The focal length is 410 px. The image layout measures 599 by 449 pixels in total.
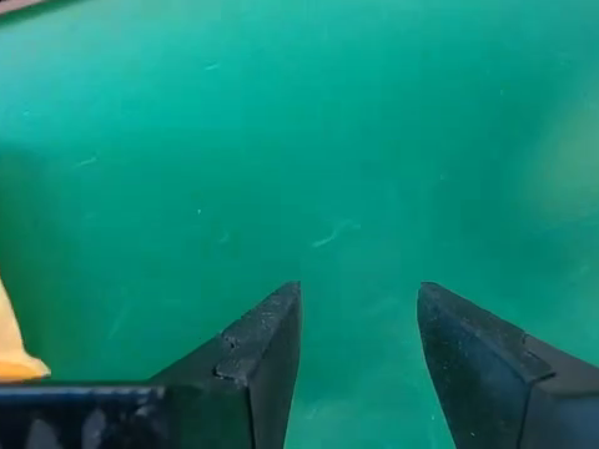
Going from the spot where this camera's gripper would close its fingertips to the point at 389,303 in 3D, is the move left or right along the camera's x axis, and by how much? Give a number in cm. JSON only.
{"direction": "right", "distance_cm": 2.5}

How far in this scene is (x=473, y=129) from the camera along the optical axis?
210 millimetres

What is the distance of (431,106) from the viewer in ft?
0.69

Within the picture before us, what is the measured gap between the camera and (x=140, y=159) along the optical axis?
0.19 meters

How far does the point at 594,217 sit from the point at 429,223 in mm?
96

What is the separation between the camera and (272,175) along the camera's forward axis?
19.1cm

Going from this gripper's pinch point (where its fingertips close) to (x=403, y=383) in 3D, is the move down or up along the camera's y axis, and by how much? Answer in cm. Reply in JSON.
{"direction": "down", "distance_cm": 5.0}

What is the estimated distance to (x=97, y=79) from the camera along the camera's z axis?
0.633 ft

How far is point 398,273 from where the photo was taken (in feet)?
0.61

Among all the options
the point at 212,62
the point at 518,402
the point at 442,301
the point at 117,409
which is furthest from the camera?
the point at 212,62

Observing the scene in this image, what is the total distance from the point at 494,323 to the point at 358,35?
18.3 cm

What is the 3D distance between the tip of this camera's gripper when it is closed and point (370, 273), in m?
0.08

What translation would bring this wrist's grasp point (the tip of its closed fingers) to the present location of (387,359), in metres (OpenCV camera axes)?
(0.022, 0.040, 0.068)

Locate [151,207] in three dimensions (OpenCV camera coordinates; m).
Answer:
(-0.065, -0.007, 0.182)

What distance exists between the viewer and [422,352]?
179 mm

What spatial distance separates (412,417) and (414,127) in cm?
13.8

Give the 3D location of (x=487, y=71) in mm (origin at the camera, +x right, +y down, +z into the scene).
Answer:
(105, -85, 219)

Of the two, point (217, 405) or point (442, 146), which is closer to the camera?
point (217, 405)

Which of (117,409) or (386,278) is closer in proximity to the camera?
(117,409)

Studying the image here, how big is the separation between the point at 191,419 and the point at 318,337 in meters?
0.14

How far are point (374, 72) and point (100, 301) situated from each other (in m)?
0.17

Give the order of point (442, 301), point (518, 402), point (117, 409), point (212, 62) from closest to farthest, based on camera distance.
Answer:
1. point (117, 409)
2. point (518, 402)
3. point (442, 301)
4. point (212, 62)

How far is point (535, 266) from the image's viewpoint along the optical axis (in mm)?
196

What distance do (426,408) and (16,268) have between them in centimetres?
18.2

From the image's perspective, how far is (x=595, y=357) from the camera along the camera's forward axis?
188mm

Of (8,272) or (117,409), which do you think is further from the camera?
(8,272)

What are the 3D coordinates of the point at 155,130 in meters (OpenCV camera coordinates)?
(-0.066, -0.043, 0.190)
